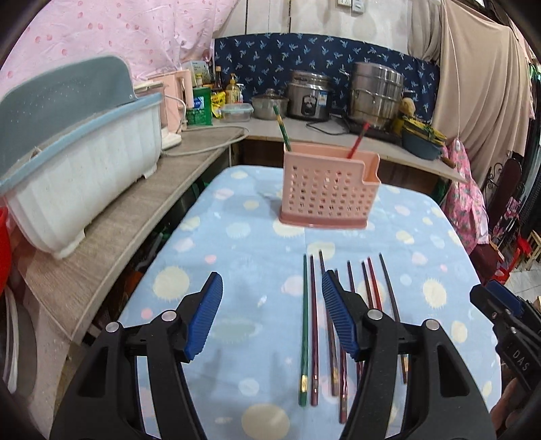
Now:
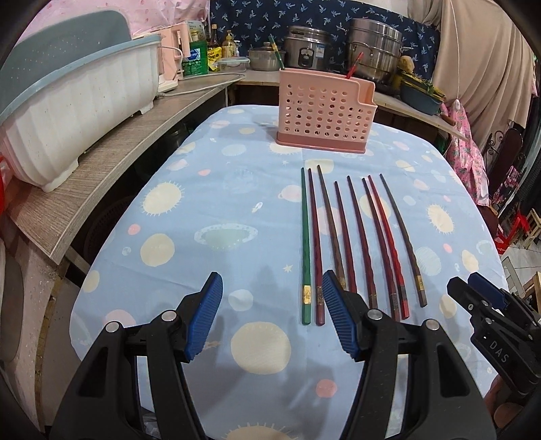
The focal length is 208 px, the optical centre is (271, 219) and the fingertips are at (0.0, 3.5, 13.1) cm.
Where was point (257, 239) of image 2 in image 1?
[262, 334]
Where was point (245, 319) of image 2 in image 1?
[252, 400]
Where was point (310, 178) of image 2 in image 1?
[311, 266]
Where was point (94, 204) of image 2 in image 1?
[106, 290]
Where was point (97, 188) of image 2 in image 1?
[108, 276]
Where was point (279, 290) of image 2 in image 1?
[281, 379]
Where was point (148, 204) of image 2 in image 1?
[158, 288]
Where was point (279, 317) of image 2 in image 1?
[281, 401]
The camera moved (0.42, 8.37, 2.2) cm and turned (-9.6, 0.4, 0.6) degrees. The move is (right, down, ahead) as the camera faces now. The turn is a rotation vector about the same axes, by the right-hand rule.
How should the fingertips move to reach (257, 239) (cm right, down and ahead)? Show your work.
Match in image 1: (262, 334)
Lens distortion: too large to triangulate
Estimated depth ≈ 23.9 cm
Right of the camera = (x − centre x) × depth / focal length = (257 − 271) × 23.9 / 208 = -1.6 cm
Down from the camera = (y − centre y) × depth / focal length = (239 − 219) × 23.9 / 208 = 2.3 cm
Offset = (right, down, depth) − fingertips = (-1.6, 2.3, 23.9) − (0.0, 3.5, 13.1) = (-1.6, -1.2, 10.8) cm
Would the fingertips close on that exact spot? no
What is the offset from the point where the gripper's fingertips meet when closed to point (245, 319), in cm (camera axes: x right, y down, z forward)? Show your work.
Match in image 1: (252, 400)
Lens distortion: too large to triangulate
Estimated depth ≈ 17.9 cm
Right of the camera ≈ -2.4 cm
Down from the camera ≈ 9.3 cm
Offset = (right, down, depth) − fingertips = (-2.4, 9.3, 17.9) − (0.0, 3.5, 13.1) = (-2.4, 5.8, 4.8) cm
Would the fingertips close on that exact spot? no
